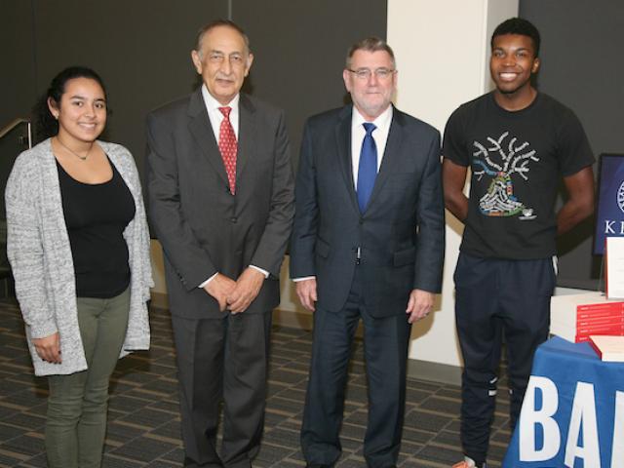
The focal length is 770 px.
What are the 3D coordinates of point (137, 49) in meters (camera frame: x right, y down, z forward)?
(-1.34, -1.43, 5.95)

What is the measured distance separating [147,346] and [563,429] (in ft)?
5.13

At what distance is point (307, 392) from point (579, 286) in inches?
94.0

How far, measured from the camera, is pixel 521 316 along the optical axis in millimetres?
3100

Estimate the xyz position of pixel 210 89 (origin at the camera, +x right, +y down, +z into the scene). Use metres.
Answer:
(-0.40, -0.57, 3.06)

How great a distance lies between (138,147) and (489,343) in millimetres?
3712

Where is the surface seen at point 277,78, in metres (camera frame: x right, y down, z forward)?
(-0.25, -1.11, 5.50)

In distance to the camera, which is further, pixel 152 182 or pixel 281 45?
pixel 281 45

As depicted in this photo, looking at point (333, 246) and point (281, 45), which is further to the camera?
point (281, 45)

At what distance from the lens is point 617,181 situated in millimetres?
3135

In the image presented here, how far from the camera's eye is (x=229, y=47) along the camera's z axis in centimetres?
300

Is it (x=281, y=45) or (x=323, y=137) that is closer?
(x=323, y=137)

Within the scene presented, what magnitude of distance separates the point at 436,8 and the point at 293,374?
2.36 m

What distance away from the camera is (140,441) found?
3773 millimetres

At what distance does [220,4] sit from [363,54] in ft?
9.25

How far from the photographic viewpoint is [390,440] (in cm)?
329

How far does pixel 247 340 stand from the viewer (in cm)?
321

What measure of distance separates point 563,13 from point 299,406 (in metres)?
2.86

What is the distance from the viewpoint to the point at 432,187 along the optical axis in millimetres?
3145

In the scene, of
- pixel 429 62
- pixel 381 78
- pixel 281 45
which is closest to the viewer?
pixel 381 78

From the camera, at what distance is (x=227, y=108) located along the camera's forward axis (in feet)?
10.3

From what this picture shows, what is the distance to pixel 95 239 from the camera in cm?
278

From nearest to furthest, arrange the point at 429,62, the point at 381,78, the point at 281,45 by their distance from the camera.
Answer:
the point at 381,78, the point at 429,62, the point at 281,45
